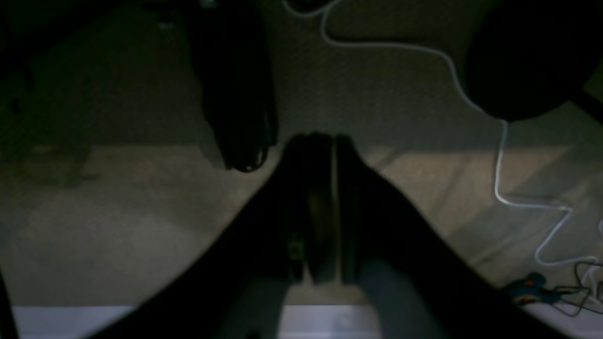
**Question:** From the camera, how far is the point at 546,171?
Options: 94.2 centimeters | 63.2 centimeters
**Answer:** 63.2 centimeters

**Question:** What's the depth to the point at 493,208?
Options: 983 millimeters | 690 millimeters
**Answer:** 690 millimeters

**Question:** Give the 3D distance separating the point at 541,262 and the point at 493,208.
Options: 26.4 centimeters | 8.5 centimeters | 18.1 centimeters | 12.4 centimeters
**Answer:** 26.4 centimeters

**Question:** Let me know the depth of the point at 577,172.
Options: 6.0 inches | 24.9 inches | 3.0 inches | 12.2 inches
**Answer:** 24.9 inches

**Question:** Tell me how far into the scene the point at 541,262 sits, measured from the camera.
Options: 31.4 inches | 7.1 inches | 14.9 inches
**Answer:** 31.4 inches

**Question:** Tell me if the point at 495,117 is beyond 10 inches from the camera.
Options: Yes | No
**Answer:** Yes

